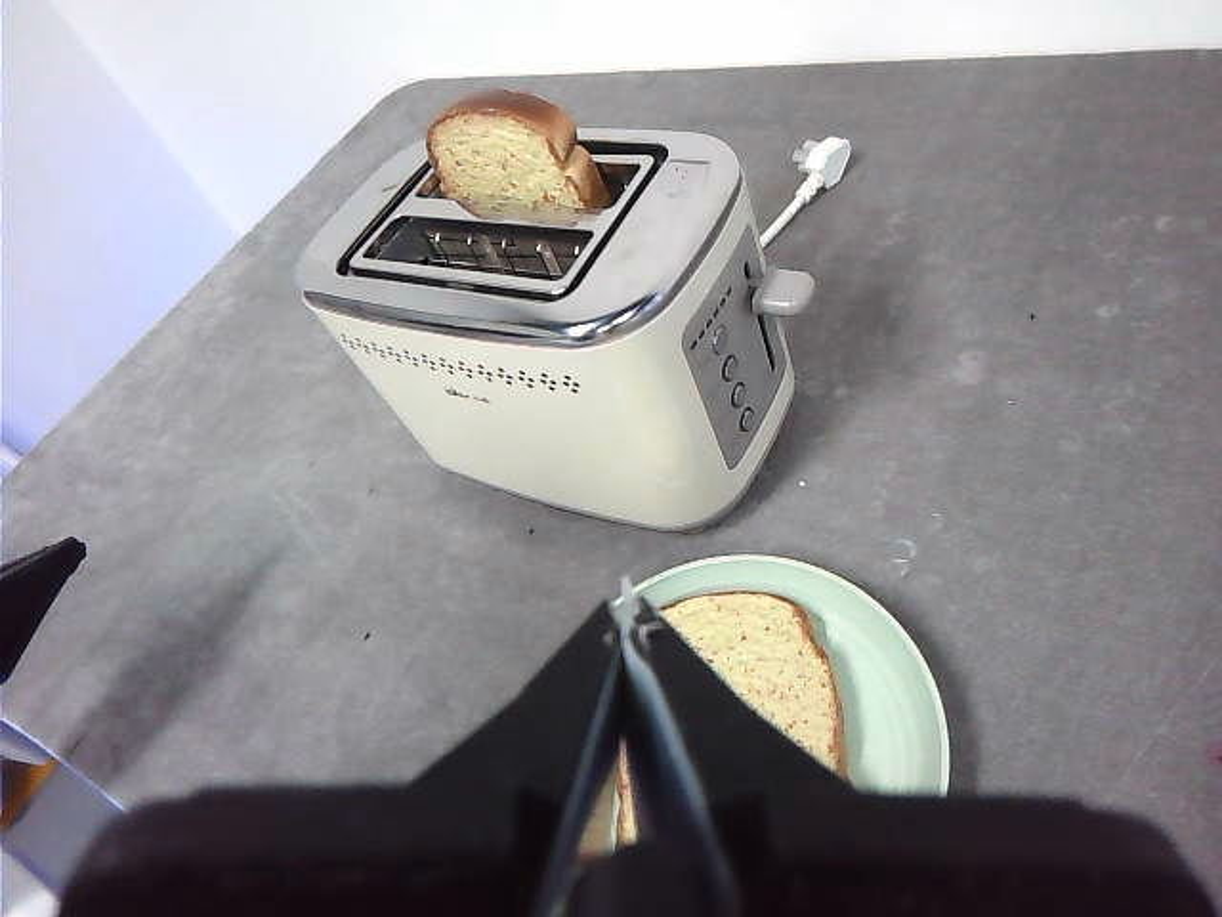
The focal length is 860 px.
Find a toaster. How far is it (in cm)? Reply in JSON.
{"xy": [579, 362], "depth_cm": 39.8}
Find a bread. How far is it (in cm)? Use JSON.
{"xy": [503, 148], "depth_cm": 45.7}
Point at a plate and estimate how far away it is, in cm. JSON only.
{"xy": [898, 740], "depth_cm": 40.3}
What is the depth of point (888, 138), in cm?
69.3
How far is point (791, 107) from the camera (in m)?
0.765
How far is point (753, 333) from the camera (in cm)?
46.3
